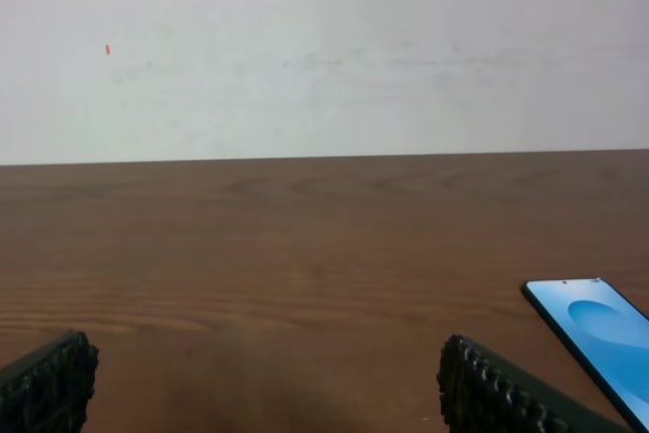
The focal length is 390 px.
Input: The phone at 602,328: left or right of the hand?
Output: right
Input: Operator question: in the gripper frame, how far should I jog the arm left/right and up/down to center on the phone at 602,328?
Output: 258 mm right and 138 mm down
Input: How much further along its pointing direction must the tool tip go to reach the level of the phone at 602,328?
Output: roughly 161 mm
